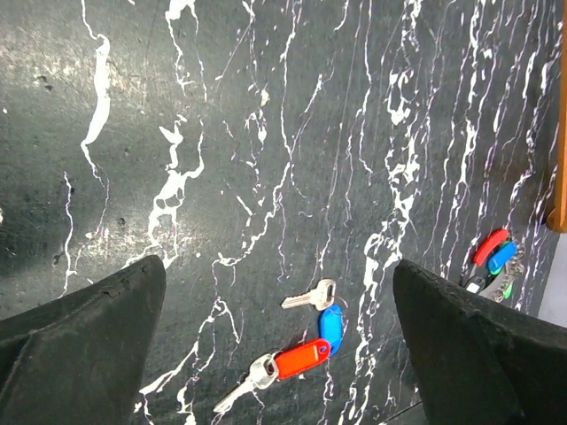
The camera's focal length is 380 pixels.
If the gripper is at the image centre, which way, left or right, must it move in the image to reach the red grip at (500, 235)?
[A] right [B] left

[A] right

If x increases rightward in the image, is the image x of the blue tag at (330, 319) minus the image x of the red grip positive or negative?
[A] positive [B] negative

[B] negative

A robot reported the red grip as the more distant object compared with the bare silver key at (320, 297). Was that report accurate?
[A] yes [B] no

[A] yes

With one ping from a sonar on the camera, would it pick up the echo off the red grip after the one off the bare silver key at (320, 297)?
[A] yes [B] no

[A] yes

